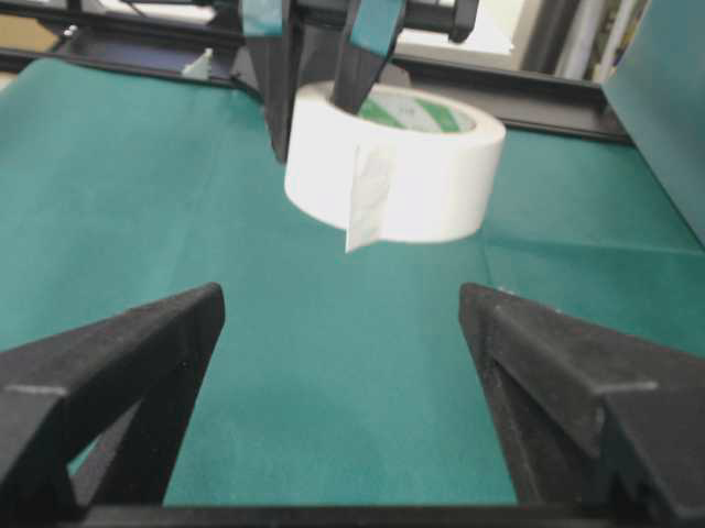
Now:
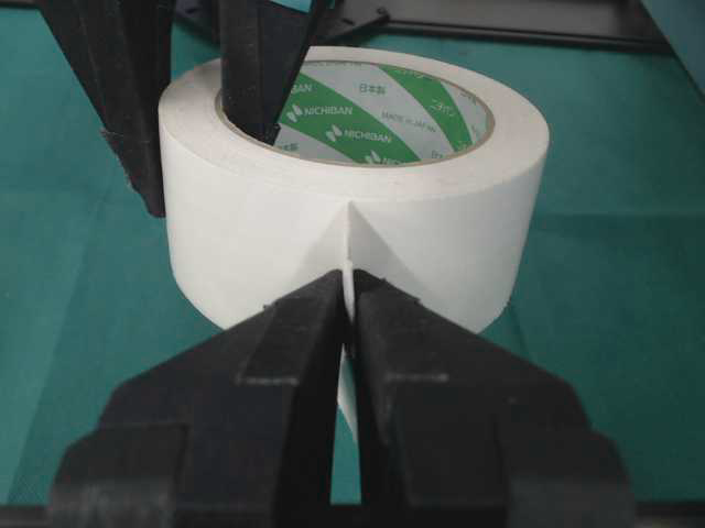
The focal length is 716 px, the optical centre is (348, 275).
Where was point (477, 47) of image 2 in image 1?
hidden
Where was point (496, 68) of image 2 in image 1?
hidden
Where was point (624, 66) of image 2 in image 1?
[595, 151]
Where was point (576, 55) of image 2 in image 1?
[559, 140]
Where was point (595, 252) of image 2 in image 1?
[558, 266]
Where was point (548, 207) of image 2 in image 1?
[525, 235]
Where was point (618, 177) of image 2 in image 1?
[581, 222]
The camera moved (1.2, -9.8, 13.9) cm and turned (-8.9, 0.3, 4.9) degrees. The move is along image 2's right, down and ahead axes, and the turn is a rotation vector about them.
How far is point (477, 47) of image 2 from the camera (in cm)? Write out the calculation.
Same point in image 1: hidden, so can't triangulate
Depth ≈ 62.1 cm
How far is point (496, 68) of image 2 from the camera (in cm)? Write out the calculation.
Same point in image 1: hidden, so can't triangulate
Depth ≈ 59.8 cm
